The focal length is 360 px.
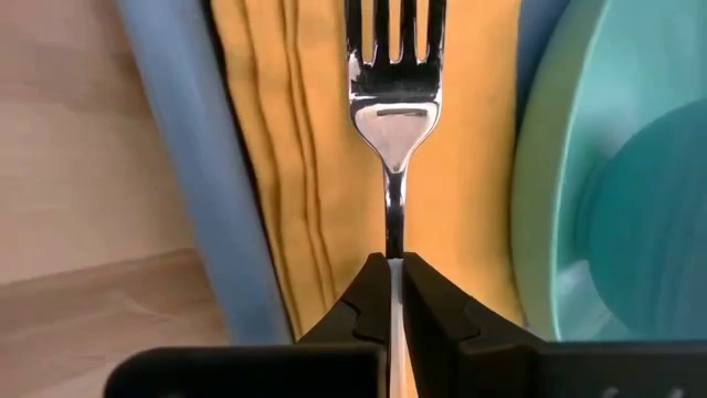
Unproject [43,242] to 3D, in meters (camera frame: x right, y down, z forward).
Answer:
(-0.068, 0.009, 0.077)

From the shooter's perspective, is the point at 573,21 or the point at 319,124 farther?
the point at 573,21

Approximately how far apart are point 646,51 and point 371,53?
190 mm

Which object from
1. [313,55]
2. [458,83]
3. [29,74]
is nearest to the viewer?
[29,74]

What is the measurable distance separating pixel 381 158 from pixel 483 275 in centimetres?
8.9

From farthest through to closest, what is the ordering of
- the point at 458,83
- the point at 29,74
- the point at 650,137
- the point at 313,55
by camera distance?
the point at 650,137 → the point at 458,83 → the point at 313,55 → the point at 29,74

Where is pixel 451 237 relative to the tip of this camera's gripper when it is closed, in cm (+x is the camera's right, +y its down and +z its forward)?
(2.8, -0.5, 3.3)

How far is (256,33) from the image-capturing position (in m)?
0.084

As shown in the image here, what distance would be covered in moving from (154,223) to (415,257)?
0.227 feet

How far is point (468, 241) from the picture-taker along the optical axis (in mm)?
150

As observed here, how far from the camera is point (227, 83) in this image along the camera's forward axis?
0.277 feet

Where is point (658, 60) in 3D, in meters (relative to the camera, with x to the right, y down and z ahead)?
(0.170, -0.080, 0.199)

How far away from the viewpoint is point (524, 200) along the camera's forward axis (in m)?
0.145

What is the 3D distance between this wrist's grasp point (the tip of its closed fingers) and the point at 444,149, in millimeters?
50

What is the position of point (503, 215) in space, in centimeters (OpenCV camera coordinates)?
(6.5, 0.5, 15.9)

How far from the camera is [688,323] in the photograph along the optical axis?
0.477 feet

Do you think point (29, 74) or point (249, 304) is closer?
point (29, 74)

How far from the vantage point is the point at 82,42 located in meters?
0.073

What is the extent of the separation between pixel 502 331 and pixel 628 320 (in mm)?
159

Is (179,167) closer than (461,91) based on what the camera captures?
Yes

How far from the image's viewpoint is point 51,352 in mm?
82

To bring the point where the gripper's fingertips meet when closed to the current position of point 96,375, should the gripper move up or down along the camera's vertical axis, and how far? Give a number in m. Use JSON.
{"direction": "down", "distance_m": 0.024}

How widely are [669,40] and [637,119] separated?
47 millimetres

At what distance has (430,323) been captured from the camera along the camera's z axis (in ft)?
0.231

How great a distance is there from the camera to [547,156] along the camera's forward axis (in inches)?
5.23

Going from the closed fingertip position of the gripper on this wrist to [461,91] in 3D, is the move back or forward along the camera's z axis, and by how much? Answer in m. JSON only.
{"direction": "forward", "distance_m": 0.021}

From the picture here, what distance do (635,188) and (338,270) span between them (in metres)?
0.150
